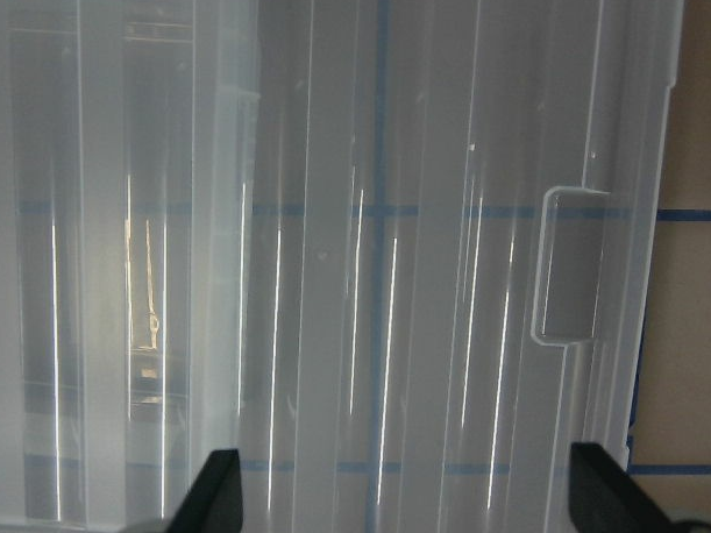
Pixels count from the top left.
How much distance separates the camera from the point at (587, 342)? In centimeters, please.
It's roughly 48.8 centimeters from the lens.
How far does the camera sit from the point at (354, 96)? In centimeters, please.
Depth: 45.7 centimeters.
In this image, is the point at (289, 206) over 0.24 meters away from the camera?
Yes
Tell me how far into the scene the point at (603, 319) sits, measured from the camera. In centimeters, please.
48.5 centimeters, roughly.
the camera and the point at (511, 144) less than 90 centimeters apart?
Yes
